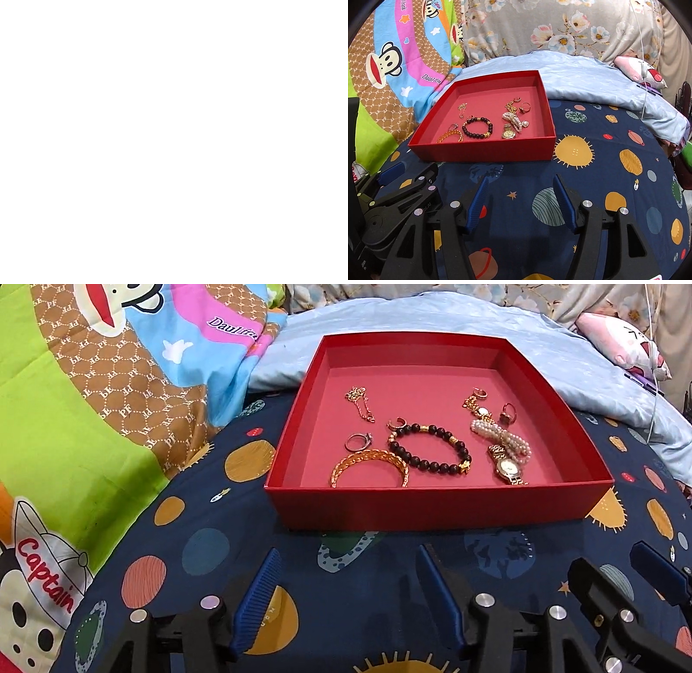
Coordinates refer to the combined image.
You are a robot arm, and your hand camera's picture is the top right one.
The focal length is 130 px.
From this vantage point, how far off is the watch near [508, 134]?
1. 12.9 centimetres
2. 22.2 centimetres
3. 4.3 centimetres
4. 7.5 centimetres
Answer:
2
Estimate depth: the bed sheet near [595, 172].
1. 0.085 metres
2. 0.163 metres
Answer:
2
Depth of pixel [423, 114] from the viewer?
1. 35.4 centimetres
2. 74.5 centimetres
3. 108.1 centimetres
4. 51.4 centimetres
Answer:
1
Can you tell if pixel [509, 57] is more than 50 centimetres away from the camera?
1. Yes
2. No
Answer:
1
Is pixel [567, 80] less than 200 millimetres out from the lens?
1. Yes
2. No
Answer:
2
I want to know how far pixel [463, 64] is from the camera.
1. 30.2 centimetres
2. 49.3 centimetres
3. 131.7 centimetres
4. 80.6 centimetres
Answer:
4
